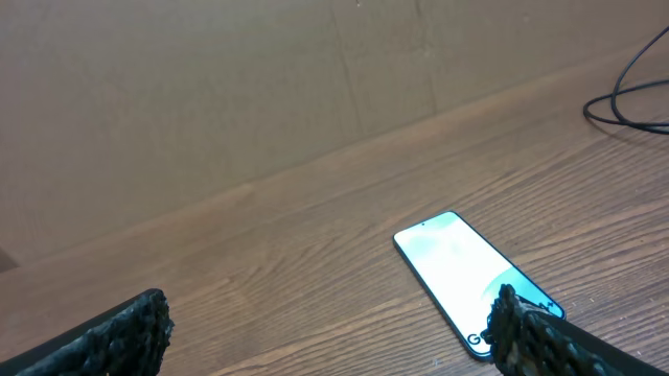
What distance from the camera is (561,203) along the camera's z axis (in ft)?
1.139

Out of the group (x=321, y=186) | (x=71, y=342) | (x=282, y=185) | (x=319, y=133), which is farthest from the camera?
(x=319, y=133)

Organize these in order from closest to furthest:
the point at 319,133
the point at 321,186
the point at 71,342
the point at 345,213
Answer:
the point at 71,342, the point at 345,213, the point at 321,186, the point at 319,133

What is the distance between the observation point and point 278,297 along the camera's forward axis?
35.1cm

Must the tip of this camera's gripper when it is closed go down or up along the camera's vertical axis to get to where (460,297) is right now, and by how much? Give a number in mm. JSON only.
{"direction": "down", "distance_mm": 56}

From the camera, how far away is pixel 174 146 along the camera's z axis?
0.576 metres

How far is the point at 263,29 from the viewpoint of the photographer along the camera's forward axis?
0.531 metres

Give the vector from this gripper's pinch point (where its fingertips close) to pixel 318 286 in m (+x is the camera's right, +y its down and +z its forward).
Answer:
(-0.017, 0.067, 0.252)

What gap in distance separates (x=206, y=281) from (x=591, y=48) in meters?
0.799

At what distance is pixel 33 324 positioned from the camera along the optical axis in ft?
1.442

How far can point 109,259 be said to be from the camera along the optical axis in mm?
531

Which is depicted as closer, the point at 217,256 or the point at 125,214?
the point at 217,256

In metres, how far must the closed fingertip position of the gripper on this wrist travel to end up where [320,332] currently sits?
0.223

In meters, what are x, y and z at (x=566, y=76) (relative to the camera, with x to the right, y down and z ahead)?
(0.424, -0.206, 0.618)

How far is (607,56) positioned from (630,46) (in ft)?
0.183

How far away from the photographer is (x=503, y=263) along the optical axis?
0.293 m

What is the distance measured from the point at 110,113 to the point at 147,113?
5.5cm

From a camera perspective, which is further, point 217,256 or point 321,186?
point 321,186

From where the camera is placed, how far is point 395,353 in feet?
0.858

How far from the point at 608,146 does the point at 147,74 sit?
644mm

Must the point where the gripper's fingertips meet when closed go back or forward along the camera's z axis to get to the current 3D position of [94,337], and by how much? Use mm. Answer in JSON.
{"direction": "back", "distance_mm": 27}

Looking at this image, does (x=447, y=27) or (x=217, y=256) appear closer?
(x=217, y=256)

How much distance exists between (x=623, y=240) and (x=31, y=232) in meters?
0.833

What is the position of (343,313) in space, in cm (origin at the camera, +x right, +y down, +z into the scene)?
(0.7, 11.4, 30.8)

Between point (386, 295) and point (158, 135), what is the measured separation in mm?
463

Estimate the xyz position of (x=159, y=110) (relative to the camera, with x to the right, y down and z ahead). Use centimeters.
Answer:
(-28.5, -12.7, 54.7)

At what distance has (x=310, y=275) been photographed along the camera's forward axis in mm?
365
